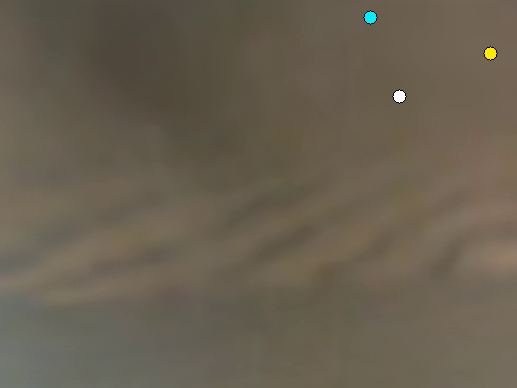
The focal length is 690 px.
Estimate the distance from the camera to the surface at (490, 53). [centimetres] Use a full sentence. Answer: The depth of the surface at (490, 53) is 42.9 cm.
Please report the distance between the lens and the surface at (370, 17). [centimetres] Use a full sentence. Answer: The distance from the camera to the surface at (370, 17) is 40.5 cm.
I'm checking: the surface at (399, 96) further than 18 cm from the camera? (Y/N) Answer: Y
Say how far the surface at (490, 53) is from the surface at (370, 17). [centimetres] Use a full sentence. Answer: In the real scene, the surface at (490, 53) and the surface at (370, 17) are separated by 7.3 cm, point to point.
